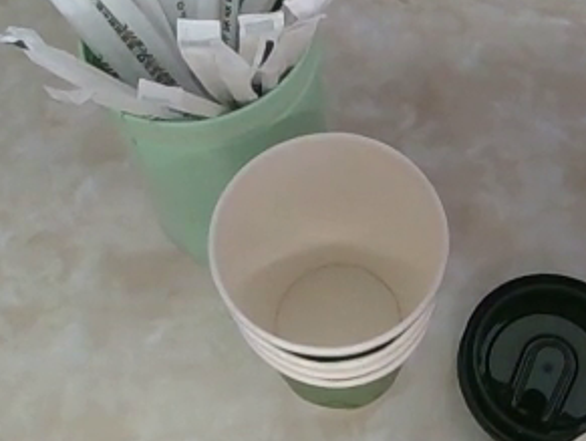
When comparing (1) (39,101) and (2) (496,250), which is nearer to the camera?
(2) (496,250)

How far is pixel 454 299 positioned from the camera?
44.1 cm

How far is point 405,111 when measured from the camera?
0.497 meters

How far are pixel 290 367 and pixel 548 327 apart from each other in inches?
6.48

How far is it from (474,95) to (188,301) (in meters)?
0.219

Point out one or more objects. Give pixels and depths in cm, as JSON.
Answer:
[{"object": "takeout coffee", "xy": [550, 363], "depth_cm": 39.8}, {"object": "desk", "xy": [21, 337], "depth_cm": 45.5}]

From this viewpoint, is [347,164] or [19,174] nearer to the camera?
[347,164]

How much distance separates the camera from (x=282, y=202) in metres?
0.333

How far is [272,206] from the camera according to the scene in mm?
331

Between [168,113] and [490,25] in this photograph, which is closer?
[168,113]

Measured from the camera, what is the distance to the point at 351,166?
1.047 ft

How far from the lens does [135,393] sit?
1.427 ft

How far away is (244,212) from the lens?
31.8cm

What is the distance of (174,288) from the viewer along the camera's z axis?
0.459 metres

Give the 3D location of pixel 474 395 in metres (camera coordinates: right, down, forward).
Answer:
(0.089, 0.086, 0.388)

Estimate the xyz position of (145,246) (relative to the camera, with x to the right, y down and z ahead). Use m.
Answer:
(-0.085, 0.015, 0.472)

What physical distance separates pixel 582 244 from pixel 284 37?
0.257 m

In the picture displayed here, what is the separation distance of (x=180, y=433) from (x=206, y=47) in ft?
0.755
